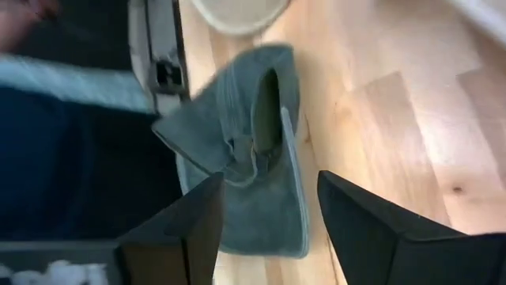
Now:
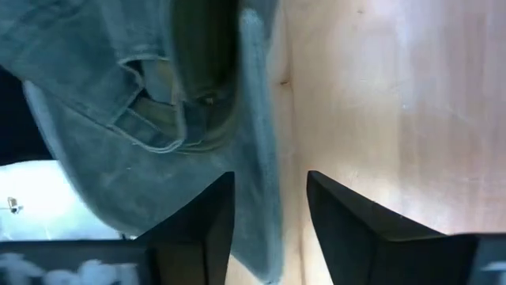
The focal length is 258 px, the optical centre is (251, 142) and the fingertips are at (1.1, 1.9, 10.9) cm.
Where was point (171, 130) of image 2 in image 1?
[248, 174]
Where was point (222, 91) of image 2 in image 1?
[276, 149]
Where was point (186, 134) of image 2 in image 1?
[256, 173]
